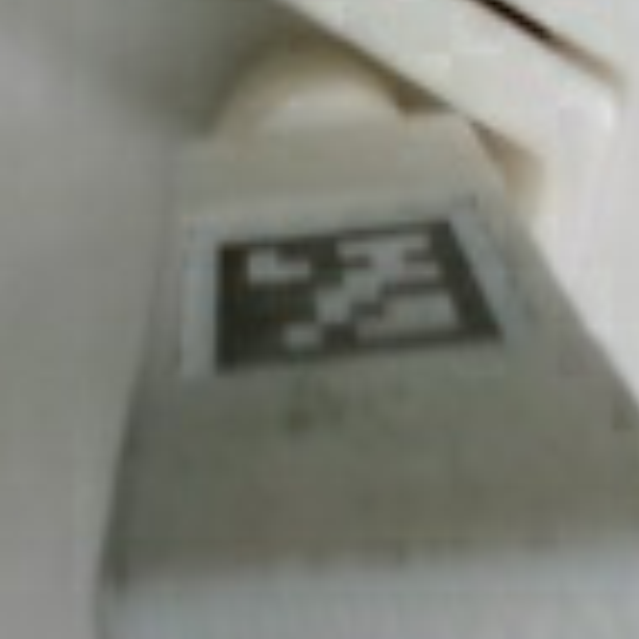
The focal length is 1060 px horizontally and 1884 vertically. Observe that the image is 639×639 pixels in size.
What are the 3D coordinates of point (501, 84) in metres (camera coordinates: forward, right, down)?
(0.113, 0.019, -0.014)

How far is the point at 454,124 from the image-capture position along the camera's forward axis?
0.12 meters

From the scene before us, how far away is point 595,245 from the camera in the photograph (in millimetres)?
117

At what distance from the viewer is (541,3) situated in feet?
0.37

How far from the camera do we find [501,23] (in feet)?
0.37

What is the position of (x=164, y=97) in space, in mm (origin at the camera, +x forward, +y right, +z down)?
(135, -20, -16)

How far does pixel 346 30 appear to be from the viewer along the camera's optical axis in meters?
0.11

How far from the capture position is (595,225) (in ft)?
0.38

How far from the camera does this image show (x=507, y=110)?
113mm

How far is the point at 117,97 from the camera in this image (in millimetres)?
135

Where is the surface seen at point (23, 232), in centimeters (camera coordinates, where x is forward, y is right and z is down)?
(13.6, -3.8, -0.6)

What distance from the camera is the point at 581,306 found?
0.387 ft
